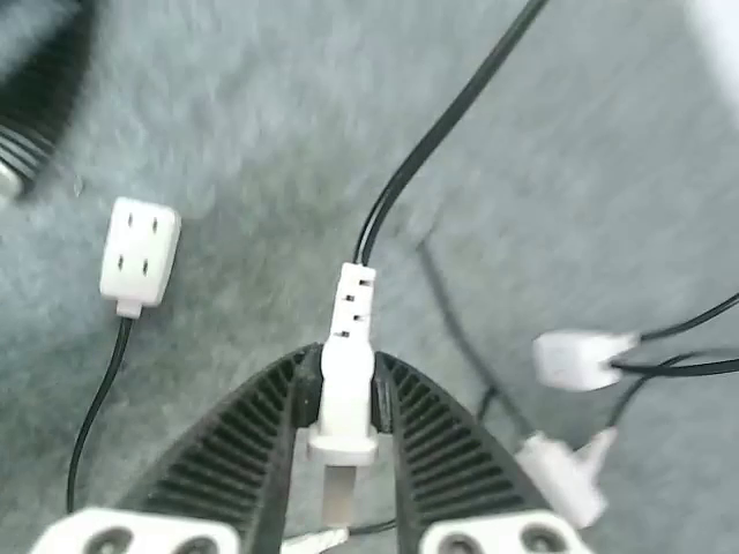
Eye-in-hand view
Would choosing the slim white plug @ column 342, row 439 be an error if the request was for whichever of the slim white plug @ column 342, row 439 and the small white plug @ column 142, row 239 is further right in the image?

no

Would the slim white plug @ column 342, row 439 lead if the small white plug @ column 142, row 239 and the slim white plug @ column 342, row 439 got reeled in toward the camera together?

yes

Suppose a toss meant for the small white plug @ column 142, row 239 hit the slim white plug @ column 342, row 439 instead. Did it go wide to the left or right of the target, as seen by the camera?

right

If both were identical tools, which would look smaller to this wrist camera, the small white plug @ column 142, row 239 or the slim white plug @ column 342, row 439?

the small white plug

